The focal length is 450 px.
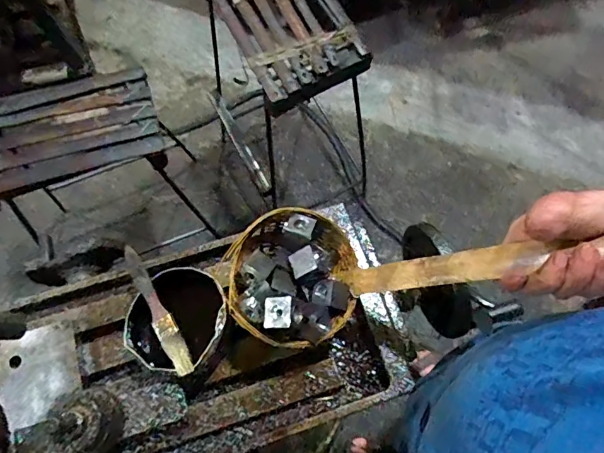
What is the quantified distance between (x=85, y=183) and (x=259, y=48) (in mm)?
928

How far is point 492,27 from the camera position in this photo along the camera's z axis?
1862mm

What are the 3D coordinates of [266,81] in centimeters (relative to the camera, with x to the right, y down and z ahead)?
(-7.0, -28.5, 89.1)

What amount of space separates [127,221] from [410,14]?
137.9 centimetres

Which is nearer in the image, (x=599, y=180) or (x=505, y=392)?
(x=505, y=392)

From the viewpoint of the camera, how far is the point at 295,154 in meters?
1.632

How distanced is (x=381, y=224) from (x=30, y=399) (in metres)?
1.216

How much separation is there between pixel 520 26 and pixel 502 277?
5.982ft

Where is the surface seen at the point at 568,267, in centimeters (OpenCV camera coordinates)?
(19.6, 3.0, 33.3)

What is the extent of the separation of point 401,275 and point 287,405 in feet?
0.632

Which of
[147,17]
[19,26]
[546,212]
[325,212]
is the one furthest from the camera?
[147,17]

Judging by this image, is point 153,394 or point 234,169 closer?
point 153,394

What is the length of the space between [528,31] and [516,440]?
1.953 metres

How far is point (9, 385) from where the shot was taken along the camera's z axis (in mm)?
475

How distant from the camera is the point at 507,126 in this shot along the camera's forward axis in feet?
5.475

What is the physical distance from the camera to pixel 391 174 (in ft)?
5.238

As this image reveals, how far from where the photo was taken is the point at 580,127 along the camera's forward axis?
1.684 meters

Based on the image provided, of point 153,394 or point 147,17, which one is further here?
point 147,17

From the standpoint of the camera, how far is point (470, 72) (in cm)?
183.0

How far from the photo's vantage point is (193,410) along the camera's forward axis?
0.483 meters

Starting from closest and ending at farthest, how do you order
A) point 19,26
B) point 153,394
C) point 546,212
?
point 546,212
point 153,394
point 19,26

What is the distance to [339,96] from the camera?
1668mm

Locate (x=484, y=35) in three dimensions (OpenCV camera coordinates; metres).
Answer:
(0.748, -0.784, 1.856)
